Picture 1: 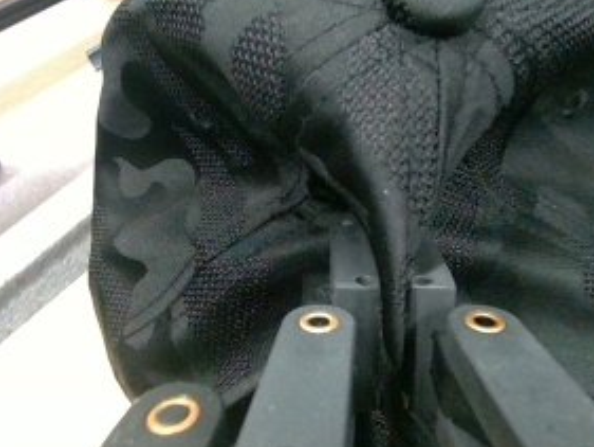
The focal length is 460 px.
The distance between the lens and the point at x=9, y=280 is 1.41 metres.
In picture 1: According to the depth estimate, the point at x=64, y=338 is 0.53 metres from the camera.
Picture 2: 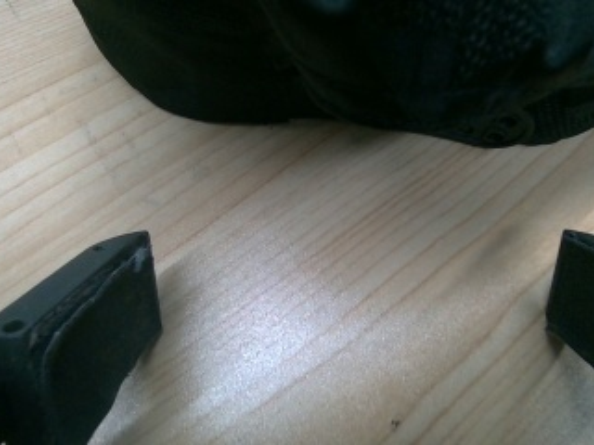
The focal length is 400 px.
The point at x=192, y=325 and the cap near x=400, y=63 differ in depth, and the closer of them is the cap near x=400, y=63.
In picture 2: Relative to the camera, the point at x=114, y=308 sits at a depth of 0.07 metres.
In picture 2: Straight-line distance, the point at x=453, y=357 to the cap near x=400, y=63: 0.07 metres.
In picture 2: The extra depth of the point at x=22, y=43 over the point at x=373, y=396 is 0.06 metres.
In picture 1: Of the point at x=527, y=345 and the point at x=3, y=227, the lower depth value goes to the point at x=527, y=345.
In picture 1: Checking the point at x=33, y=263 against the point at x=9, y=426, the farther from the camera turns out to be the point at x=33, y=263.
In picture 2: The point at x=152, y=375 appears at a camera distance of 0.09 metres.
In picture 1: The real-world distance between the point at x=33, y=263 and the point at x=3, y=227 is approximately 0.23 metres.
